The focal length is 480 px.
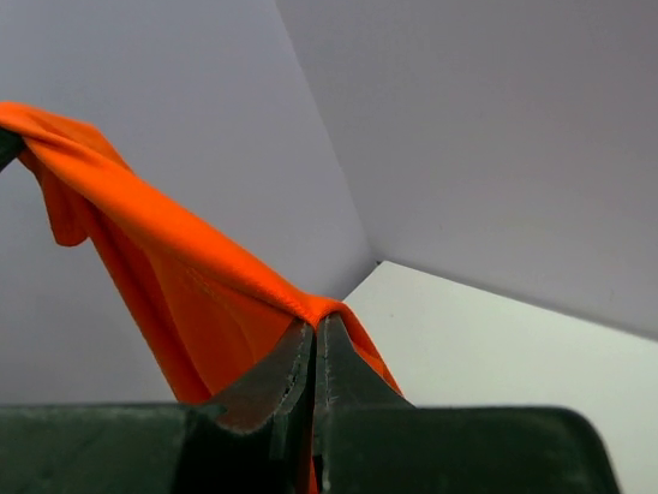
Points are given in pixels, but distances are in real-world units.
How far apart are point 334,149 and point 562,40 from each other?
0.505 metres

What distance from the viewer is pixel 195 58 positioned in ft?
2.477

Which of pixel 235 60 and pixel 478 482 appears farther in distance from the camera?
pixel 235 60

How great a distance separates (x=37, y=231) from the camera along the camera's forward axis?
65.0 cm

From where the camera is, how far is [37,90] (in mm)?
622

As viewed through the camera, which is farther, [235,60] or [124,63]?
[235,60]

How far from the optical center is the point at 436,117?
74.1cm

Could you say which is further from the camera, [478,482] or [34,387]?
[34,387]

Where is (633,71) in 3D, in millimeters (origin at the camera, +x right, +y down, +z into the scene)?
(332, -191, 512)

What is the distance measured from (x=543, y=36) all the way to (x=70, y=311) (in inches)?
28.86

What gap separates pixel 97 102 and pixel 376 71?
42.2cm

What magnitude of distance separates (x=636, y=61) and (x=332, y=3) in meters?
0.450

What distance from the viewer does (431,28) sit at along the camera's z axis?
25.79 inches

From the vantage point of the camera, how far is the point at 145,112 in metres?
0.719

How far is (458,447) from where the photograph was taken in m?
0.032

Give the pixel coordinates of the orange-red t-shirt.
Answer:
(167, 257)

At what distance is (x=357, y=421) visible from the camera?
33 millimetres

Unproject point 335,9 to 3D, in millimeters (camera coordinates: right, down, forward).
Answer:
(10, -374, 754)
